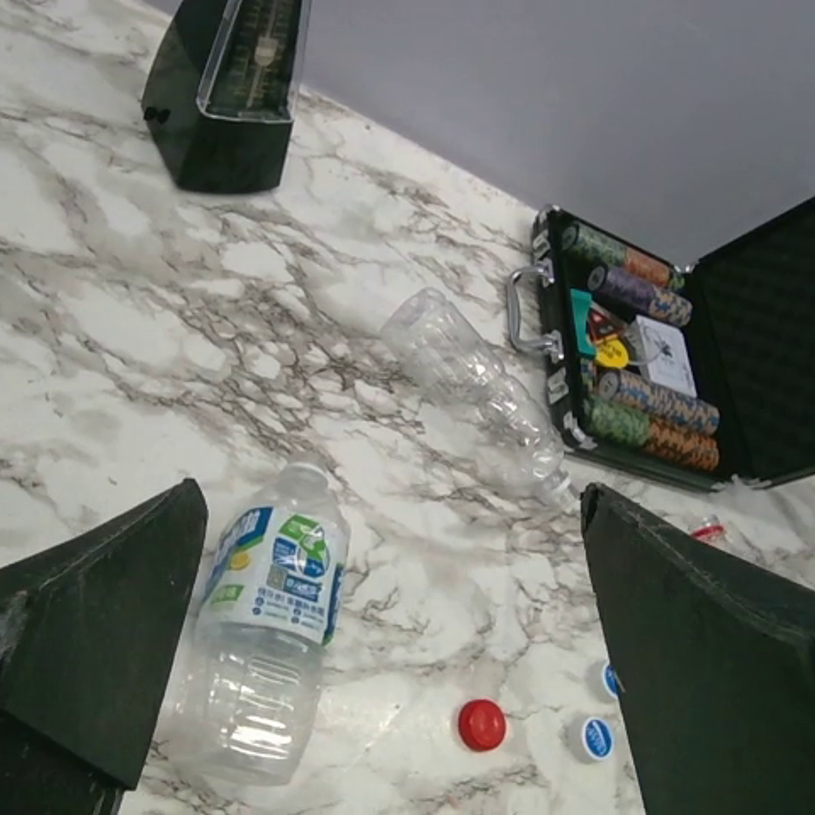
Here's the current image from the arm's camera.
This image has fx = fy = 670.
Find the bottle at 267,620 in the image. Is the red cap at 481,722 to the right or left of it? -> Right
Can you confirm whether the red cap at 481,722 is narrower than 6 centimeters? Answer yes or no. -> Yes
